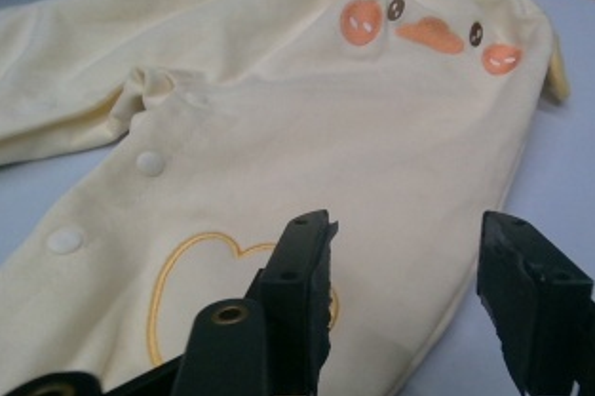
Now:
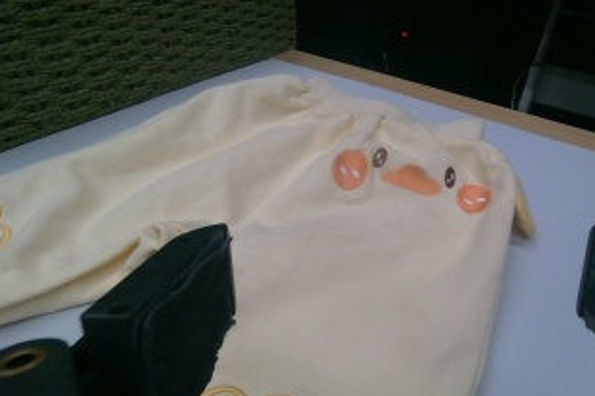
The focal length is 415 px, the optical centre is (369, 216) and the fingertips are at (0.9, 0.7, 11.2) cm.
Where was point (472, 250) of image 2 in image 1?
[494, 111]
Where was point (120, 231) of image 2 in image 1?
[106, 79]
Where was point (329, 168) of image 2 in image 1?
[338, 20]
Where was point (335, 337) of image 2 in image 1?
[335, 191]
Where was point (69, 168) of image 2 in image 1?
[52, 14]
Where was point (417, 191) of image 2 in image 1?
[436, 48]
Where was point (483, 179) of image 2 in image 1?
[514, 38]
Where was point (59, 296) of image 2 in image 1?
[45, 140]
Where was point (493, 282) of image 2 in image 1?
[515, 142]
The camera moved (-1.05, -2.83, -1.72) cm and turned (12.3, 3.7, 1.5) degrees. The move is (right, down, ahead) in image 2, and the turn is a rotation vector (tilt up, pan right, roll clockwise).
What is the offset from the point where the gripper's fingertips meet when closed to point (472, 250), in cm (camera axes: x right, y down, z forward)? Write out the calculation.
Match in image 1: (494, 111)
Lens distortion: small
Without the rotation = (494, 111) rotated by (-12.3, -3.7, -1.5) degrees = (460, 201)
Disparity in y = 201 - 250 = -49 px
Pixels from centre = 201 - 216 = -15 px
Depth = (focal length * move down - pixels from centre * move ahead) / disparity = (415 * (-2.83) - (-15) * (-1.72)) / (-49) = (-1174.45 - 25.8) / (-49) = -1200.25 / (-49) = 24.5 cm
Right of the camera = (x - centre x) * depth / focal length = (472 - 369) * 24.5 / 415 = 6.1 cm
Down from the camera = (y - centre y) * depth / focal length = (250 - 216) * 24.5 / 415 = 2.0 cm
From the fingertips = (right, down, depth) - fingertips = (6.1, 2.0, 24.5) - (0.9, 0.7, 11.2) = (5.2, 1.3, 13.3) cm
Between the fingers? no
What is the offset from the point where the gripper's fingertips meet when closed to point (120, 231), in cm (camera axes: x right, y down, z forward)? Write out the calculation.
Match in image 1: (106, 79)
Lens distortion: small
Without the rotation = (106, 79) rotated by (-12.3, -3.7, -1.5) degrees = (77, 176)
Disparity in y = 176 - 231 = -55 px
Pixels from centre = 176 - 216 = -40 px
Depth = (focal length * move down - pixels from centre * move ahead) / disparity = (415 * (-2.83) - (-40) * (-1.72)) / (-55) = (-1174.45 - 68.8) / (-55) = -1243.25 / (-55) = 22.6 cm
Right of the camera = (x - centre x) * depth / focal length = (120 - 369) * 22.6 / 415 = -13.6 cm
Down from the camera = (y - centre y) * depth / focal length = (231 - 216) * 22.6 / 415 = 0.8 cm
From the fingertips = (right, down, depth) - fingertips = (-13.6, 0.8, 22.6) - (0.9, 0.7, 11.2) = (-14.5, 0.1, 11.4) cm
Between the fingers? no
